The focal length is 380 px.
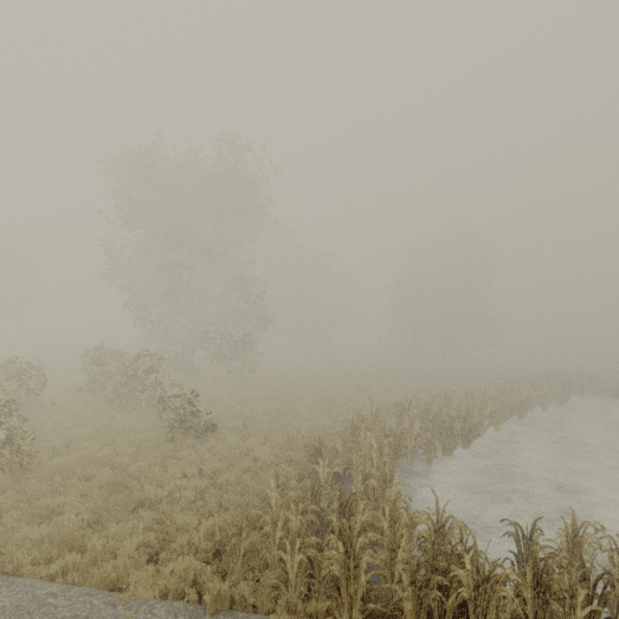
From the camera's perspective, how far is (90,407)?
53.2ft

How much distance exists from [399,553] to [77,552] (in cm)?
616

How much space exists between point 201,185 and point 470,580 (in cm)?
2540

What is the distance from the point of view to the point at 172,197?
28894mm

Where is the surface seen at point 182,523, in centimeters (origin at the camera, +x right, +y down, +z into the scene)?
(-280, 473, 799)

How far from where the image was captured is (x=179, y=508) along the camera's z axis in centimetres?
834

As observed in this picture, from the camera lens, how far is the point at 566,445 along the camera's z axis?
18117mm

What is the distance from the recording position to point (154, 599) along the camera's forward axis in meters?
5.76

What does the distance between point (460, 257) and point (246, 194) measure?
109 ft

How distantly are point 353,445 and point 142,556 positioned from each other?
24.4 feet

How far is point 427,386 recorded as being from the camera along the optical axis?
2940 cm

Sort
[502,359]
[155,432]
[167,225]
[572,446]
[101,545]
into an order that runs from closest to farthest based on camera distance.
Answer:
[101,545]
[155,432]
[572,446]
[167,225]
[502,359]

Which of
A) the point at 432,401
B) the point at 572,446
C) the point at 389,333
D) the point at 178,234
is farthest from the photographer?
the point at 389,333

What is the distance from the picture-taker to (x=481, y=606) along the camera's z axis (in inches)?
185

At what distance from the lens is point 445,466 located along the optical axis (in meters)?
14.0

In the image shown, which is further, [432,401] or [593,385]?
[593,385]

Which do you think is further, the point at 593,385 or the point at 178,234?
the point at 593,385

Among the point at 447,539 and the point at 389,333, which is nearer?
the point at 447,539

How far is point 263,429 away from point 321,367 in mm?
22033
